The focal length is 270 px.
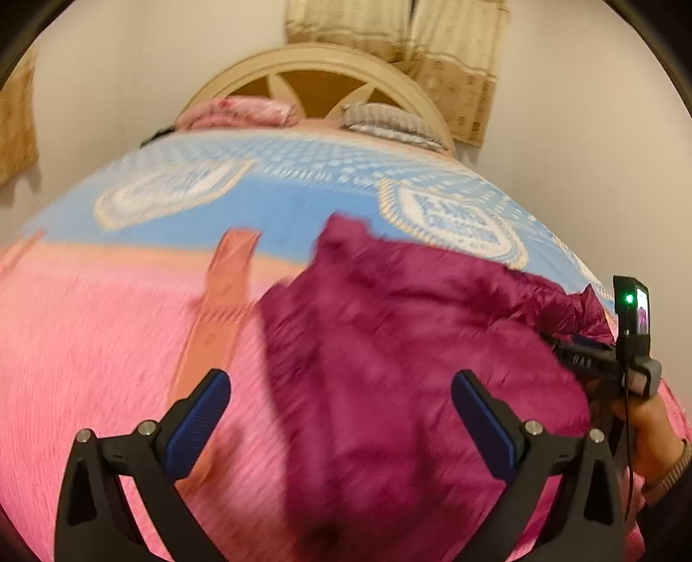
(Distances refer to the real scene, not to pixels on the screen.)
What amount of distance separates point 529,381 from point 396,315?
134 millimetres

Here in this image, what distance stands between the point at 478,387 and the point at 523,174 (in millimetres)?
2223

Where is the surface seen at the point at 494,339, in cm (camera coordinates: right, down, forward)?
(14.2, 4.1, 21.1)

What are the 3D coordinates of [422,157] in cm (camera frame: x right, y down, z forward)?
(35.7, -58.4, 98.2)

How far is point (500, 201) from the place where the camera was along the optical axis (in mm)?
731

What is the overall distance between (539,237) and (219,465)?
0.810 metres

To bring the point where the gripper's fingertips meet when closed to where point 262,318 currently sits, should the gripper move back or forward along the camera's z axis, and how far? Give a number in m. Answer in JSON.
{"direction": "forward", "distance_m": 0.083}

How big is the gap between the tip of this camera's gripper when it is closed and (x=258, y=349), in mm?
91

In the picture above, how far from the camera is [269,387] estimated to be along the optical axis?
0.570 ft

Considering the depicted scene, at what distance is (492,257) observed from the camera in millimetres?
409

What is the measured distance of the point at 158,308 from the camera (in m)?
0.205

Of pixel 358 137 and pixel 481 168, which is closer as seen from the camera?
pixel 358 137

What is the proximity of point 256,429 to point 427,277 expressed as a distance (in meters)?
0.186

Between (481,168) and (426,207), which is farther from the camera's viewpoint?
(481,168)

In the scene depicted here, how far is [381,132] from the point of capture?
1201mm

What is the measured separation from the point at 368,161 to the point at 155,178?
0.576 metres

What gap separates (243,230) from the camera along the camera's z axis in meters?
0.319

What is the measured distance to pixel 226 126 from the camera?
0.946 m

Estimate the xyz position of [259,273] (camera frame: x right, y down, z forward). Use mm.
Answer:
(-81, -21, 266)

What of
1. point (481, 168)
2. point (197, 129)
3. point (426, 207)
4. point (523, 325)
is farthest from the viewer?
point (481, 168)

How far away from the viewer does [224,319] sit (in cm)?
21.2

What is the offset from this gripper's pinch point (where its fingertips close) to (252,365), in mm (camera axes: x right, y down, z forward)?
(-63, 18, 55)

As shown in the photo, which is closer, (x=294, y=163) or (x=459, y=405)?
(x=459, y=405)

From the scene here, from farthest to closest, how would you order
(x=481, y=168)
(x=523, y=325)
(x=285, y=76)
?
1. (x=481, y=168)
2. (x=285, y=76)
3. (x=523, y=325)

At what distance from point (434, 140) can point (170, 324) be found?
157.2 centimetres

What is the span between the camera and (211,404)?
86 mm

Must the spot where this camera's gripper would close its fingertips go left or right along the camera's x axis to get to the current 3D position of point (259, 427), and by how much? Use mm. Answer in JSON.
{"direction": "left", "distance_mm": 51}
